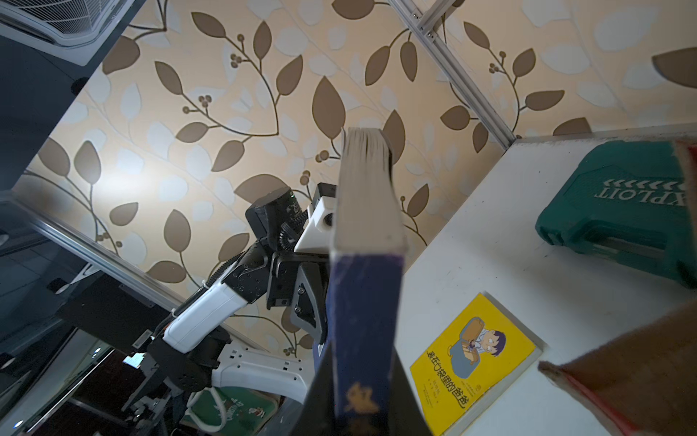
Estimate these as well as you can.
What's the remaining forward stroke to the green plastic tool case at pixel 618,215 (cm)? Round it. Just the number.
24
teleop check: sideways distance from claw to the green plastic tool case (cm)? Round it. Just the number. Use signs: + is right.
+37
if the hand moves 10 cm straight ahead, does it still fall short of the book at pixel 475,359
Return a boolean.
True
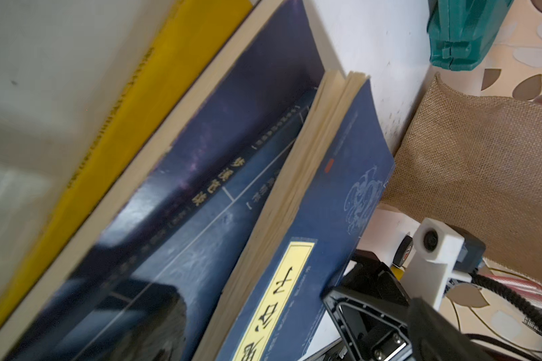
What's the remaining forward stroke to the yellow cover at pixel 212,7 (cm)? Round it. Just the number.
4
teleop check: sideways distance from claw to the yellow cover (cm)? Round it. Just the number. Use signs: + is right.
-3
